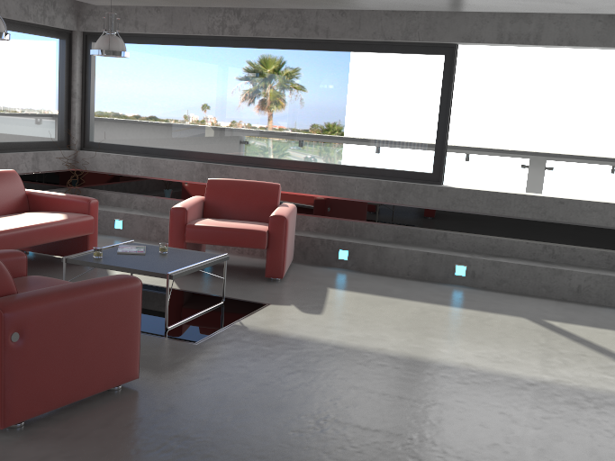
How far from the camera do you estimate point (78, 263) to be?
6.11 m

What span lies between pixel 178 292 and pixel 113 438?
3216mm

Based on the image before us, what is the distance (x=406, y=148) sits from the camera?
8.98m

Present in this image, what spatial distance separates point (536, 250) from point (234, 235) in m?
3.18

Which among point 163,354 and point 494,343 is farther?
point 494,343

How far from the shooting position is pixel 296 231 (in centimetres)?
916

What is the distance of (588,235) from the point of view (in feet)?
27.2

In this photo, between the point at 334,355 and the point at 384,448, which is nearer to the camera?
the point at 384,448

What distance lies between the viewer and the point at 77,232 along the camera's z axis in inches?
299

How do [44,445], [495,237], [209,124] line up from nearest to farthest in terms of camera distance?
[44,445], [495,237], [209,124]

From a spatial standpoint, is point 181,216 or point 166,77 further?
point 166,77

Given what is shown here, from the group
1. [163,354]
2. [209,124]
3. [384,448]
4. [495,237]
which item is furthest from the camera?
[209,124]

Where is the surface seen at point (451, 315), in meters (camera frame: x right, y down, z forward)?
(1.26, 0.75, 7.05)

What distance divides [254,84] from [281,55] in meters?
0.47

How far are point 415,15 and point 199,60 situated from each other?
8.80 ft

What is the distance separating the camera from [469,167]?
11.0 metres

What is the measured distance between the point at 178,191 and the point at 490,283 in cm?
390

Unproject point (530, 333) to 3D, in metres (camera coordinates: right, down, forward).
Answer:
(1.83, 0.85, 6.65)

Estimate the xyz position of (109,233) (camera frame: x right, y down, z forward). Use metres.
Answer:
(-2.44, 0.04, 9.74)

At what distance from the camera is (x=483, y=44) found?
8526mm

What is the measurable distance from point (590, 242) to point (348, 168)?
2.69 metres

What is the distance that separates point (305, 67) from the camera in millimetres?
9258

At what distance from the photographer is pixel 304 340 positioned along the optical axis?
5.92 meters
